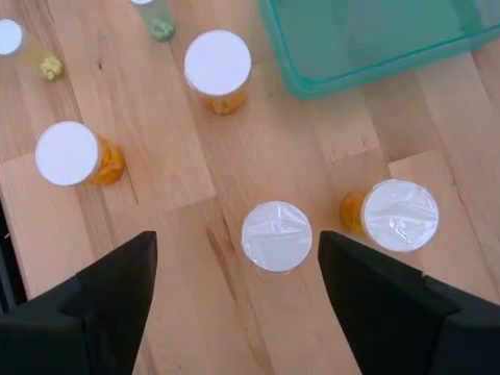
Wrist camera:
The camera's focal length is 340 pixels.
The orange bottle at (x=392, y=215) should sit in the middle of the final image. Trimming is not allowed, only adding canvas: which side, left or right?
right
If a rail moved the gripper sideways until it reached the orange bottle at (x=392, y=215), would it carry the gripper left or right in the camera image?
right
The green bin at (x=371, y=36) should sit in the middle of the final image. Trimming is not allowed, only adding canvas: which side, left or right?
right
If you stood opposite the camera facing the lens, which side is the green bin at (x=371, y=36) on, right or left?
left
